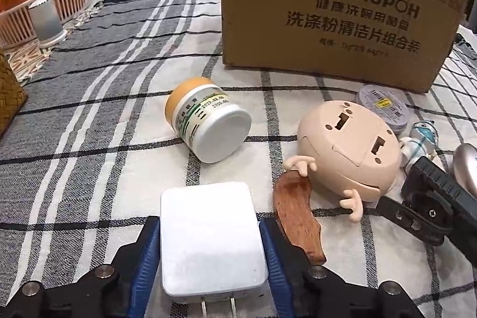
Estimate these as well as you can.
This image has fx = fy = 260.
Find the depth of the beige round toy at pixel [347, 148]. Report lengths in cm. about 12.0 centimetres
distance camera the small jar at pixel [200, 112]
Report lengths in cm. about 13.7 centimetres
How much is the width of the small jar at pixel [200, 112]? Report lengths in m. about 0.035 metres
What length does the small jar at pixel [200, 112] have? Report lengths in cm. about 5.2 centimetres
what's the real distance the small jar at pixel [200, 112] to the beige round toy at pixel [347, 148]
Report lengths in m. about 0.080 metres
